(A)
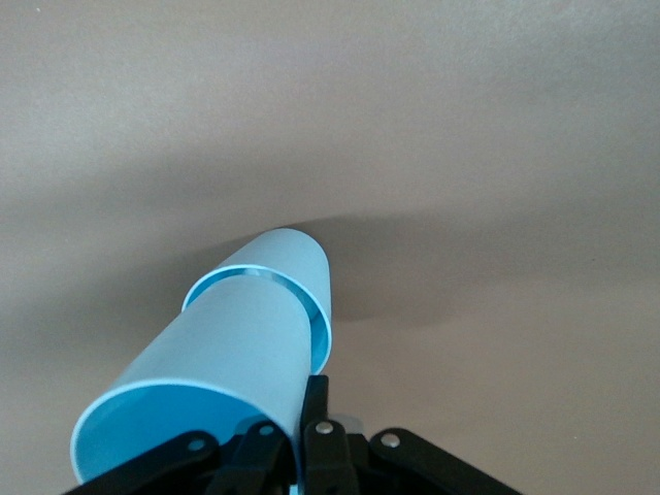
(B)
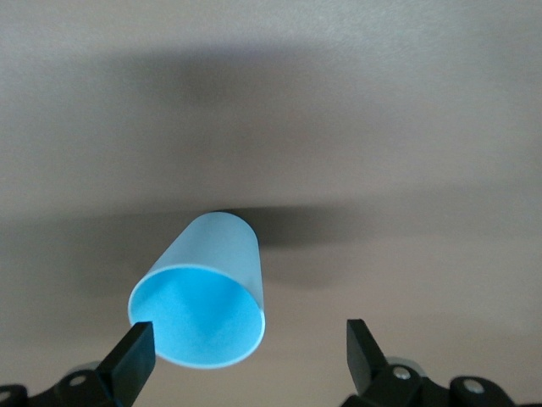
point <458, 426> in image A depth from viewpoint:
12 inches
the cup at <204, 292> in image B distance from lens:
10 inches
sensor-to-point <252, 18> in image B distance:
7 inches
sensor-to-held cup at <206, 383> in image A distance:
4 inches
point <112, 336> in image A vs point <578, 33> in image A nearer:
point <578, 33> in image A
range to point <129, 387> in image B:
5 inches
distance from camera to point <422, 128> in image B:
8 inches
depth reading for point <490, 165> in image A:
9 inches
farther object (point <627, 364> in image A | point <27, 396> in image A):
point <27, 396> in image A
